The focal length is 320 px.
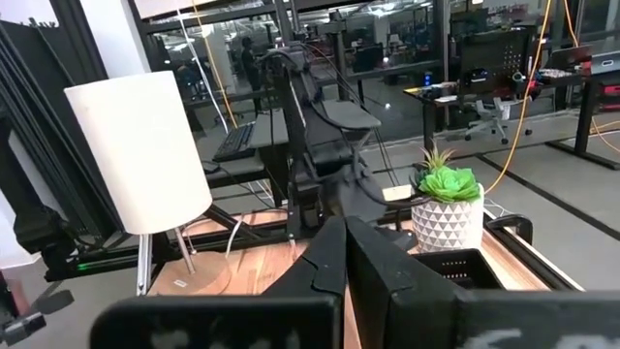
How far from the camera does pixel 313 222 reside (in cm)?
75.5

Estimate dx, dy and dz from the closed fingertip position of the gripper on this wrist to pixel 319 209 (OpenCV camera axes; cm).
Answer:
(-0.3, 6.4, 63.5)

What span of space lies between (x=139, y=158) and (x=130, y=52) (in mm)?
3444

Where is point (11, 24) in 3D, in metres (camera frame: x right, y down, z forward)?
(-2.194, -1.080, 2.246)

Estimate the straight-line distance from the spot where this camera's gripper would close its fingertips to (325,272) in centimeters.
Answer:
4.4

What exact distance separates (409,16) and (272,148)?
3.20 metres

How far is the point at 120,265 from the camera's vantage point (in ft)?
2.53

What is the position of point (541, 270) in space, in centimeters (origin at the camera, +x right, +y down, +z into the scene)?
(37.8, 16.1, 52.3)

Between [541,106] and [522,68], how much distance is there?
2376 mm

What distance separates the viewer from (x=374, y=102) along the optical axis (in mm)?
3799

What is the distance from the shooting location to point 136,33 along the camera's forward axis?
10.647 feet

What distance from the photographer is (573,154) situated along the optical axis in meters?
3.15

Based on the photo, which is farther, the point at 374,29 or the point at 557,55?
the point at 374,29

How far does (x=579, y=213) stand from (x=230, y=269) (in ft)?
8.49

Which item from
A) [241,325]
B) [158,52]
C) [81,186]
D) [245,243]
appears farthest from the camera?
[158,52]

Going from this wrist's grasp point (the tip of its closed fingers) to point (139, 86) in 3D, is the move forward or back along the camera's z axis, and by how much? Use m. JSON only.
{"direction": "forward", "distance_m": 0.349}

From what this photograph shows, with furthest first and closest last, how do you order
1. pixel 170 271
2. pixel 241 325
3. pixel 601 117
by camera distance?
1. pixel 601 117
2. pixel 170 271
3. pixel 241 325

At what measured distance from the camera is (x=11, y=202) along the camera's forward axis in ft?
2.14

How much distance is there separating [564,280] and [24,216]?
1042 mm

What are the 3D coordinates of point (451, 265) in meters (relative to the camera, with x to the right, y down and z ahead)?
(0.232, 0.154, 0.535)

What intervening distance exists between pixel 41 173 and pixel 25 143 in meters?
0.24

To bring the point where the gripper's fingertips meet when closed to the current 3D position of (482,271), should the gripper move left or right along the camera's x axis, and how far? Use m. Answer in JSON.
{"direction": "right", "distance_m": 0.264}

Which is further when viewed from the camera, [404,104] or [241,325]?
[404,104]

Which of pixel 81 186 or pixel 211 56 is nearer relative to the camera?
pixel 81 186

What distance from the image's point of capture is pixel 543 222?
2191mm

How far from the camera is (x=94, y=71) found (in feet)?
1.89

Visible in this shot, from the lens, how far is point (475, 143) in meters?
3.77
